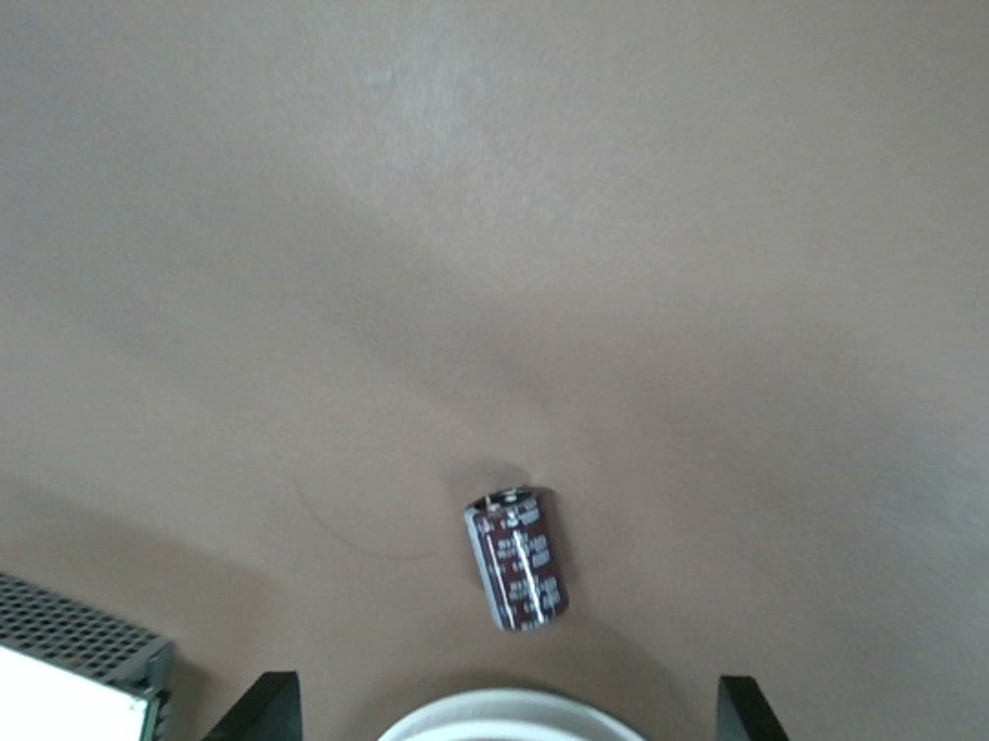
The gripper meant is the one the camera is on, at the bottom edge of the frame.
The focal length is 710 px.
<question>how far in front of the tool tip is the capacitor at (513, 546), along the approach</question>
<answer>About 8.8 cm, forward only.</answer>
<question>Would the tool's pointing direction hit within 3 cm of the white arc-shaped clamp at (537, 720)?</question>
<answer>no</answer>
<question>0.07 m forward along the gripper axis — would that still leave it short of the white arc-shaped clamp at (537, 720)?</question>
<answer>yes</answer>
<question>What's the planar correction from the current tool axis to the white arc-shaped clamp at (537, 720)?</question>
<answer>Go 0.4 cm to the right and 5.6 cm down.</answer>
